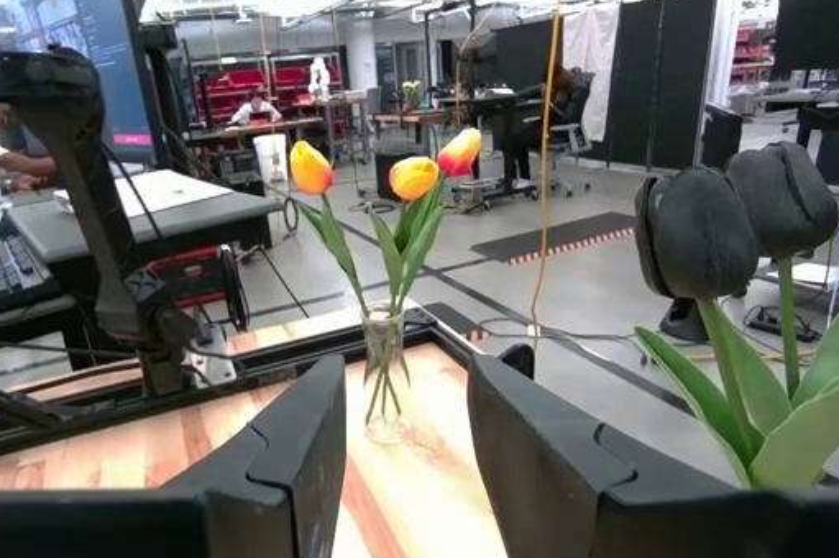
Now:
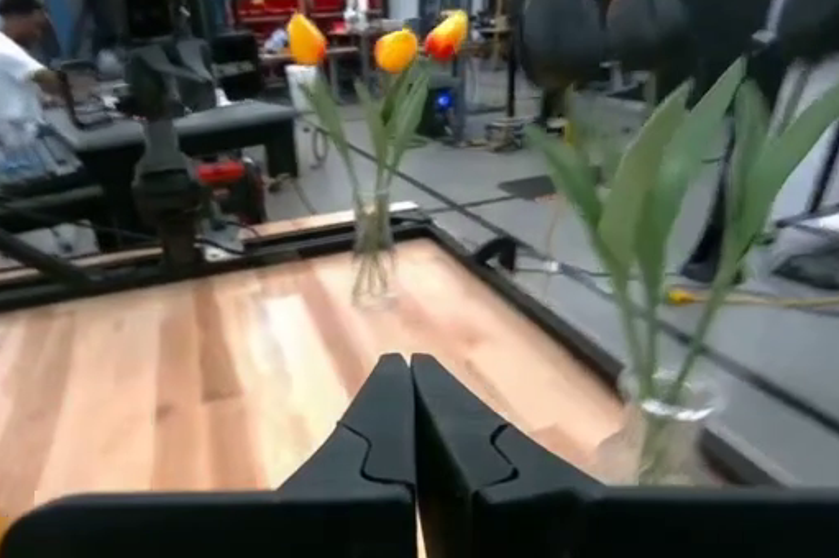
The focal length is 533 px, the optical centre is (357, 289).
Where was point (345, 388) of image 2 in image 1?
out of view
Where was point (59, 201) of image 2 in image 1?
[24, 317]
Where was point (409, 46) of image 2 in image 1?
[429, 173]
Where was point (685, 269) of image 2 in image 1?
[667, 327]
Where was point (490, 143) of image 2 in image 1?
[458, 205]
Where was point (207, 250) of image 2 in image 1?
[195, 376]
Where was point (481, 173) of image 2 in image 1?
[454, 236]
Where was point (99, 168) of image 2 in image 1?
[69, 277]
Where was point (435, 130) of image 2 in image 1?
hidden
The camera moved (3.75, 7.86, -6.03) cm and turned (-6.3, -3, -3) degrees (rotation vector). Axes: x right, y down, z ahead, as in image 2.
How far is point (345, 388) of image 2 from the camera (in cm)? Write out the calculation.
In image 1: out of view, so can't triangulate
Estimated depth ≈ 50.7 cm
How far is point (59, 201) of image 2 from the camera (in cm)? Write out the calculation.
In image 1: (24, 317)
Lens distortion: small
With the camera's turn undone = (24, 317) rotated by (6.3, 3, 3) degrees = (62, 242)
Disparity in y = 242 - 201 = 41 px
Pixels from centre = 242 - 289 = -47 px
Depth = (focal length · move down - pixels from centre · move ahead) / disparity = (533 · 7.86 - (-47) · (-6.03)) / 41 = (4189.38 - 283.41) / 41 = 3905.97 / 41 = 95.3 cm
